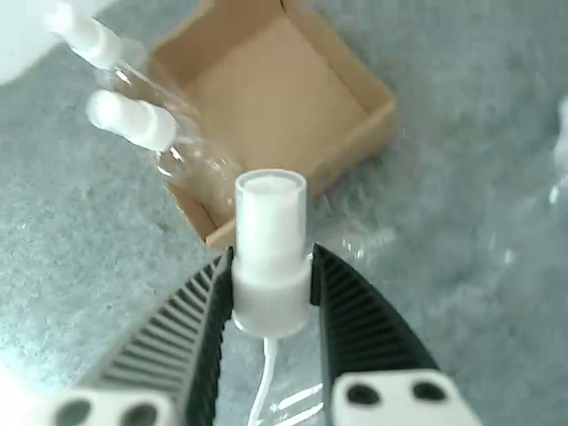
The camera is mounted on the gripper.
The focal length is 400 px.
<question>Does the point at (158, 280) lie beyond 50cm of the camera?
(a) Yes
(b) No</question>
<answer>(b) No</answer>
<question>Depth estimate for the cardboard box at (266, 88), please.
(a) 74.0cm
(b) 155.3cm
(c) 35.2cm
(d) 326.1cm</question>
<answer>(c) 35.2cm</answer>
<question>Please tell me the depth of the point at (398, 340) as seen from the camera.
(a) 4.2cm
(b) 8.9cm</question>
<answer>(b) 8.9cm</answer>
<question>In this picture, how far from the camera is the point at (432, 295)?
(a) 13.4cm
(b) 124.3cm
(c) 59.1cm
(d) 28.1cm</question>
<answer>(d) 28.1cm</answer>
